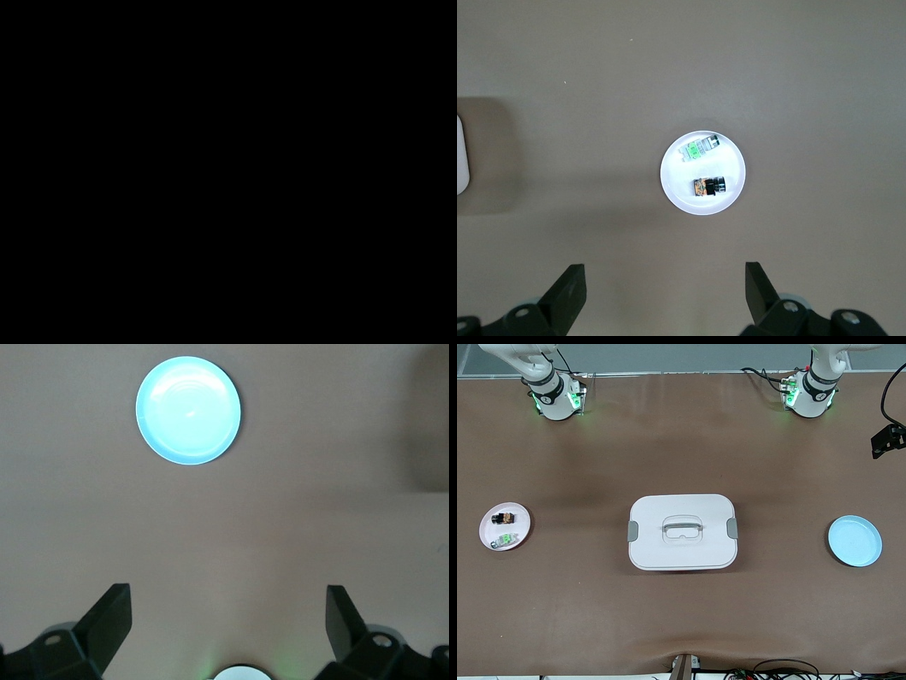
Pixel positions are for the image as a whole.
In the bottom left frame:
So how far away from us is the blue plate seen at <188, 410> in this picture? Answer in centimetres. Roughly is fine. 59 cm
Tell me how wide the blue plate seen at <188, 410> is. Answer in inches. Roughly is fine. 7 in
